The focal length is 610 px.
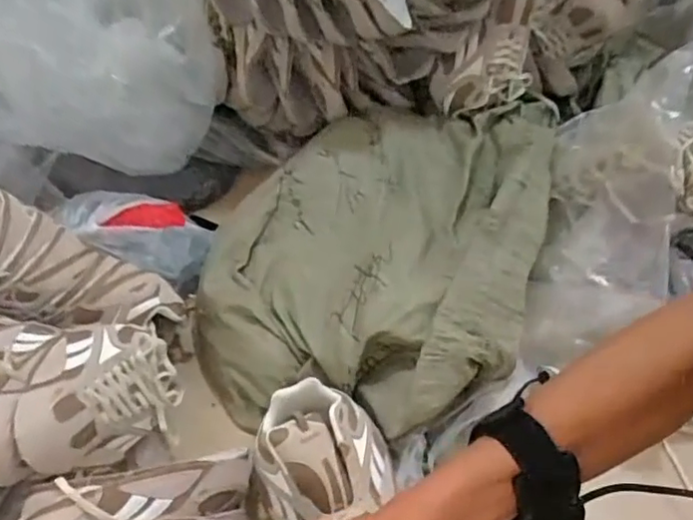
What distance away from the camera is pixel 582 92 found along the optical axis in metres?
1.21

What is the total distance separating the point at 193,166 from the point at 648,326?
3.061 feet

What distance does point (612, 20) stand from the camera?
121.5cm

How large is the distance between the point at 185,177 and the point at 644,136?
2.457ft

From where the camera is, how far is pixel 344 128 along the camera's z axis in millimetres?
1053

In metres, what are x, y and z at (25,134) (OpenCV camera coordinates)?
(-0.501, -0.189, 1.017)

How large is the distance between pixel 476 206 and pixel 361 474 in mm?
475

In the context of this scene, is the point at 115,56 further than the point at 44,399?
Yes

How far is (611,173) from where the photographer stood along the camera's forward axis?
90.2 centimetres

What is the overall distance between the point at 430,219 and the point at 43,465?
0.64m

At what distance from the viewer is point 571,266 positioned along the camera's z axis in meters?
0.84

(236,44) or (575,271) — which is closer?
(575,271)

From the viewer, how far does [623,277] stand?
31.60 inches

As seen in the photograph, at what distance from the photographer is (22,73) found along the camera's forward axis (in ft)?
3.14

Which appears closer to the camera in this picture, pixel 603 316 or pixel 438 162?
pixel 603 316

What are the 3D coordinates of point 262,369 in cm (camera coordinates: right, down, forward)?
(-11.0, 14.8, 80.3)

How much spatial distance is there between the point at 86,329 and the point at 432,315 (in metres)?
0.43

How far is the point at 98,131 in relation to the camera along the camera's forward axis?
1.00 metres

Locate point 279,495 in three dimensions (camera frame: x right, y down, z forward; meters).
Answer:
(-0.076, 0.270, 0.672)

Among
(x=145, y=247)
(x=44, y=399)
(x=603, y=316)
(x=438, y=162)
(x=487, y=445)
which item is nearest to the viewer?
(x=487, y=445)

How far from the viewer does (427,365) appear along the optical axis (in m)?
0.74

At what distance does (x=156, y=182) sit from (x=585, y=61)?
33.15 inches

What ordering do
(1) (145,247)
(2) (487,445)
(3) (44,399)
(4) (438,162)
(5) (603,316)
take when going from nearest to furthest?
1. (2) (487,445)
2. (3) (44,399)
3. (5) (603,316)
4. (1) (145,247)
5. (4) (438,162)
